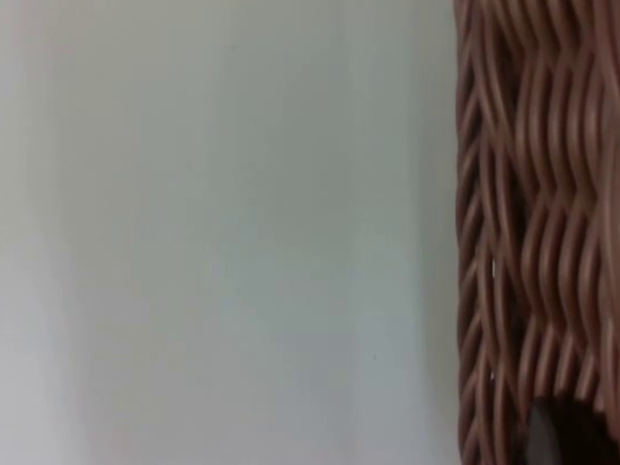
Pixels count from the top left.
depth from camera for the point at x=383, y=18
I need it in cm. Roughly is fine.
26cm

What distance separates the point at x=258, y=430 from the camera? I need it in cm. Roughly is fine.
26cm

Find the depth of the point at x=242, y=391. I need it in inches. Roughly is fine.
10in

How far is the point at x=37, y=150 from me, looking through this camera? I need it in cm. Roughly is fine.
22cm

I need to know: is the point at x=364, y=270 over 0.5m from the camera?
no

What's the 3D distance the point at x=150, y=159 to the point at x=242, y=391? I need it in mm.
90mm

